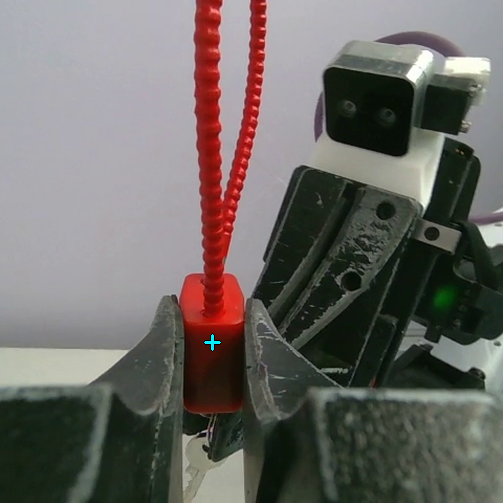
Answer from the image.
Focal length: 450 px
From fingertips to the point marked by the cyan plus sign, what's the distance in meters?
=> Roughly 0.034 m.
